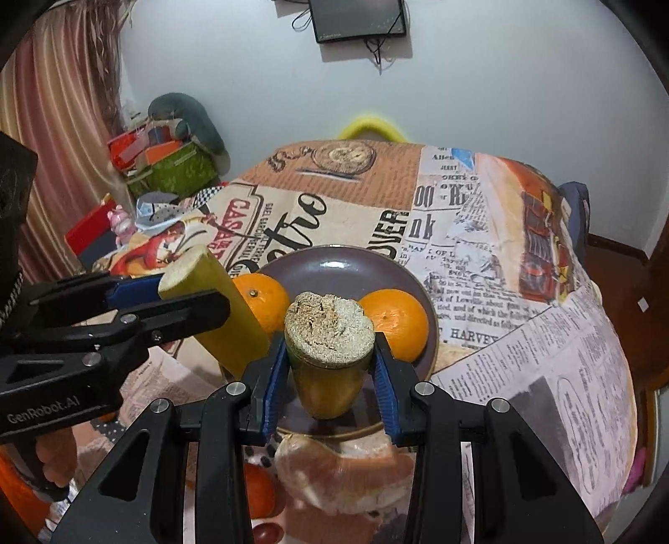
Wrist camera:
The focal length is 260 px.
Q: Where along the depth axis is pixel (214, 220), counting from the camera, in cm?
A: Roughly 38.9 cm.
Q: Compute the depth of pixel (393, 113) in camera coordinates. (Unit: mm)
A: Roughly 993 mm.
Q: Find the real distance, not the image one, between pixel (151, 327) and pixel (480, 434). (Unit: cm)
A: Roughly 12.3 cm.
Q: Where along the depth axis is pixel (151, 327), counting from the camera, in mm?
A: Roughly 82 mm.
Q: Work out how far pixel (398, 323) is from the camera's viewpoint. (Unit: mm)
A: Roughly 175 mm.
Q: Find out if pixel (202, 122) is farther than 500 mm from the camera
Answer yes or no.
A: Yes.
